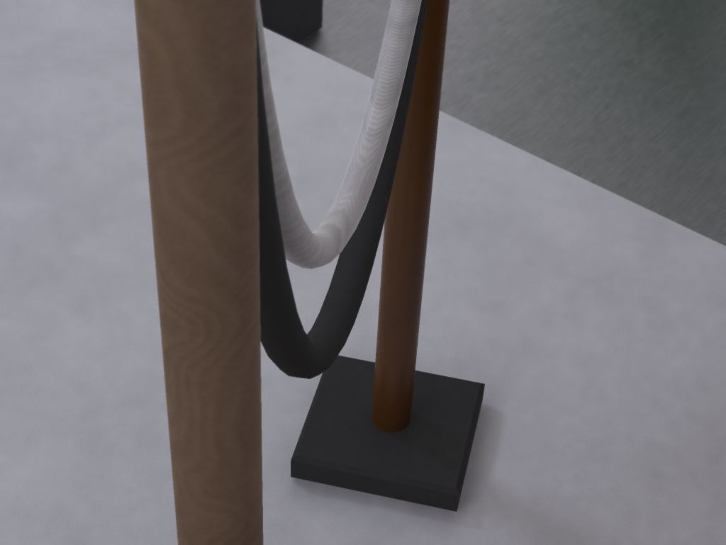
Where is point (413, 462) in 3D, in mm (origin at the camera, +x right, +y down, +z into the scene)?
(22, 83, 591)

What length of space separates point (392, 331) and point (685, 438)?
0.162 m

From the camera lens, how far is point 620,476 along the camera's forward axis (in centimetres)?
60.9

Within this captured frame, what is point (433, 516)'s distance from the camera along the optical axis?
0.588 m

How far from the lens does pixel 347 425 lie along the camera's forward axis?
1.988 feet

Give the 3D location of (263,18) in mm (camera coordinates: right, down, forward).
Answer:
(-167, -427, 2261)

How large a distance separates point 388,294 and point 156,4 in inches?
13.85

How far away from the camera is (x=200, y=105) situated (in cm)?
21.6

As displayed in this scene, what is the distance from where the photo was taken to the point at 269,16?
7.383ft

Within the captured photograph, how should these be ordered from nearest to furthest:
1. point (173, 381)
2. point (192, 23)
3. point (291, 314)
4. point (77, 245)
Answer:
point (192, 23) → point (173, 381) → point (291, 314) → point (77, 245)

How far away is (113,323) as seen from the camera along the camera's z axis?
2.203 feet

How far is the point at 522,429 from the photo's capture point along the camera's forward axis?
0.628 meters

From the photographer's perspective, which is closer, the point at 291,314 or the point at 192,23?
the point at 192,23

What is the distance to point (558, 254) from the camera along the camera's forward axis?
726 millimetres

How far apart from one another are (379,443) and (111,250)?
0.202m

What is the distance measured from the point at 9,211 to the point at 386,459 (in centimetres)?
27.4

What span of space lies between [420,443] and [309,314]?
11.2cm

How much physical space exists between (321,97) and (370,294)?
0.183 m

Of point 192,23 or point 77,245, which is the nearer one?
point 192,23

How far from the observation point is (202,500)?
0.282 metres

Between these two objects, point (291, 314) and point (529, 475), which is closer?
point (291, 314)

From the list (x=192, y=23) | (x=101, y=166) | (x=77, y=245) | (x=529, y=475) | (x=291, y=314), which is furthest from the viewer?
(x=101, y=166)

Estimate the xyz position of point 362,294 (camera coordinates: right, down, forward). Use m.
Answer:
(0.000, 0.007, 0.416)
